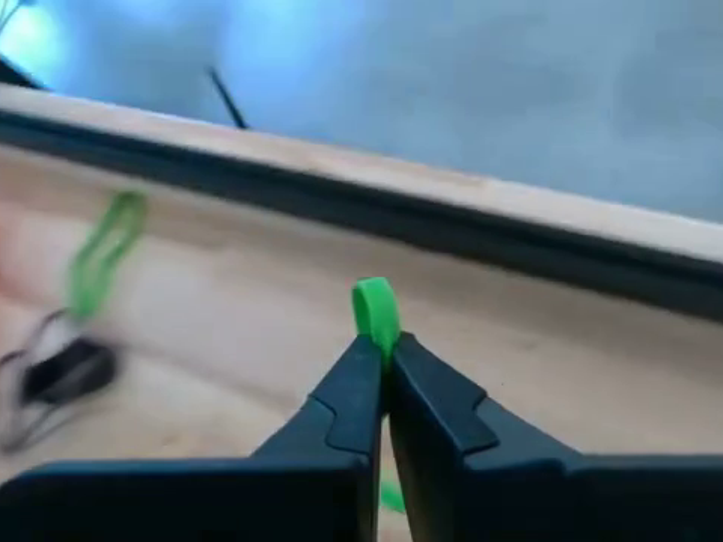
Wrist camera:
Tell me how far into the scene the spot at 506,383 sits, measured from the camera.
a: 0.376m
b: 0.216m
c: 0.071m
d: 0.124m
b: 0.216m

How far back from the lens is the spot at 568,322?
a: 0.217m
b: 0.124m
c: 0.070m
a: 0.217m

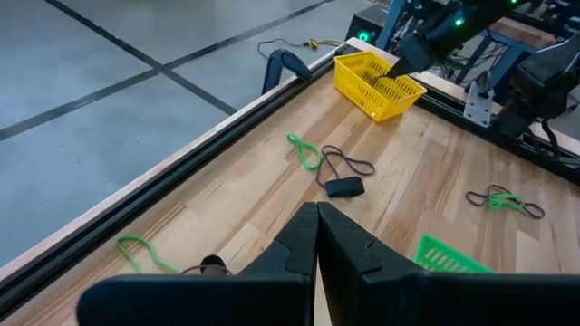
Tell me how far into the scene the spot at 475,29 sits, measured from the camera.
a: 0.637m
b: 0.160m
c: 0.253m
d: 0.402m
d: 0.402m

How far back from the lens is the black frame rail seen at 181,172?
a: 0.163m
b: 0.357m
b: 0.357m

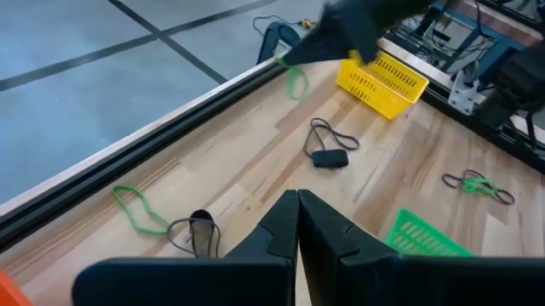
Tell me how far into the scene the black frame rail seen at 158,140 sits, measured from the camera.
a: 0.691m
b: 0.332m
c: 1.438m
b: 0.332m

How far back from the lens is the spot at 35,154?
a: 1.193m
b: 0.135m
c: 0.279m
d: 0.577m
a: 1.193m

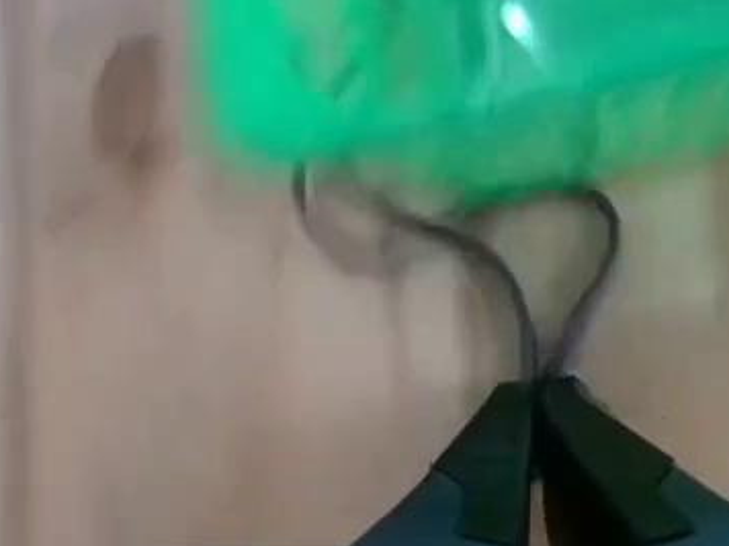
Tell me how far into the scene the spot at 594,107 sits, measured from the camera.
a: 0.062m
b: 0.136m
a: 0.062m

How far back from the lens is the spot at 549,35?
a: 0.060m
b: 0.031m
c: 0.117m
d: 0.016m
c: 0.117m

